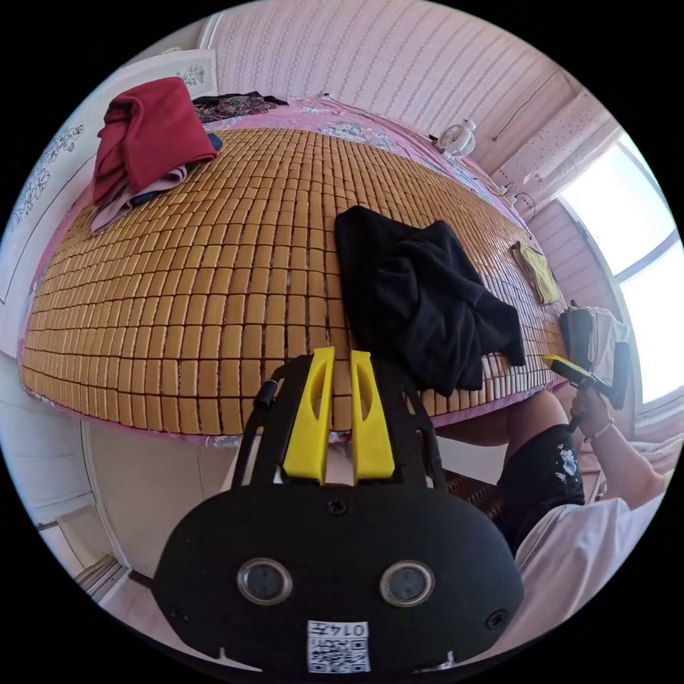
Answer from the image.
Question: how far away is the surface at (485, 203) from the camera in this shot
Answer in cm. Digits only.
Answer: 68.1

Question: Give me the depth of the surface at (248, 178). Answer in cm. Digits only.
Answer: 29.6

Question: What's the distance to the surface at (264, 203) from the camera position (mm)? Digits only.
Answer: 285

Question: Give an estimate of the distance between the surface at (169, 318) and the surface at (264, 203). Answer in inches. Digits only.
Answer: 9.9

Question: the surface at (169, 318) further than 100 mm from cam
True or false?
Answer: True.

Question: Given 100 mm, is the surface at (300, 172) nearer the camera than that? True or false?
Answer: False.

